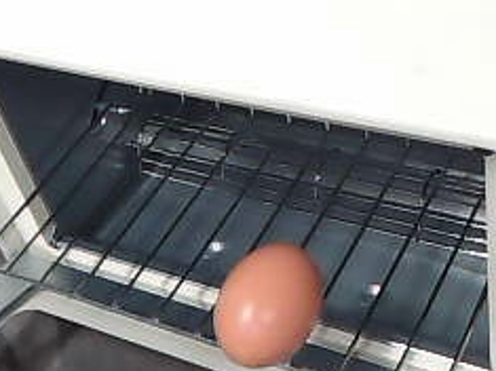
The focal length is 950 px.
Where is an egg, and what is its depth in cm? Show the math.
Pixel: (271, 300)
Edge pixels: (234, 361), (302, 249)
Span in the image = sqrt((302 - 234)**2 + (361 - 249)**2) = 131 px
Real span ~ 5.9 cm
Depth = focal length * real span / span in the image = 950 * 5.9 / 131 = 42.8 cm
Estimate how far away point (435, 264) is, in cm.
49.0
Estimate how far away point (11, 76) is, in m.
0.486
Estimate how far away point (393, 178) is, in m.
0.528
